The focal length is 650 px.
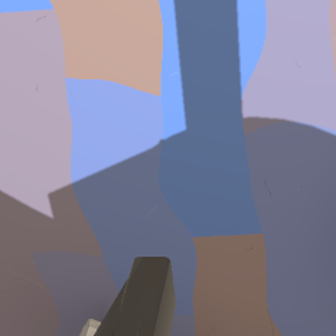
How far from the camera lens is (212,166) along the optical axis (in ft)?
0.63

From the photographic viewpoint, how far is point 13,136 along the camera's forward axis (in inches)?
7.73

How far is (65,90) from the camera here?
18.4cm

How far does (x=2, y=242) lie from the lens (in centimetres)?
22.1

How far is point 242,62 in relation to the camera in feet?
0.56

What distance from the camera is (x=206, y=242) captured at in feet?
0.68
